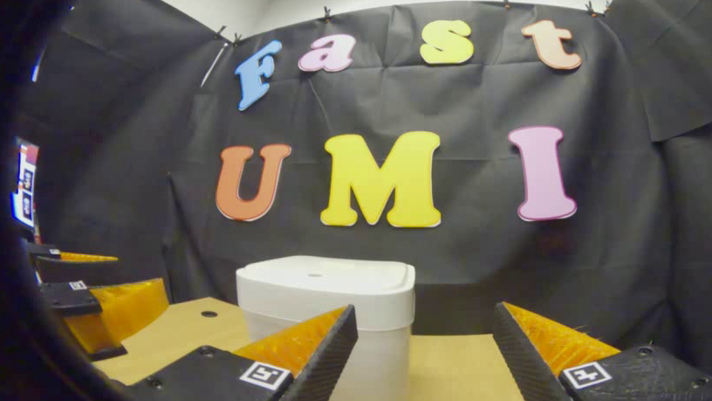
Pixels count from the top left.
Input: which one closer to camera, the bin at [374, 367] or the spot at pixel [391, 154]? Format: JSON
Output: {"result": "bin at [374, 367]"}
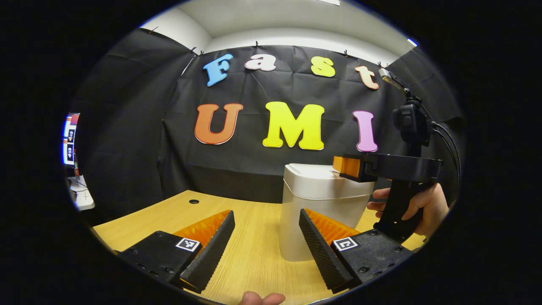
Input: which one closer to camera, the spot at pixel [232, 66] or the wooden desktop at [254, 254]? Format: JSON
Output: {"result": "wooden desktop at [254, 254]"}
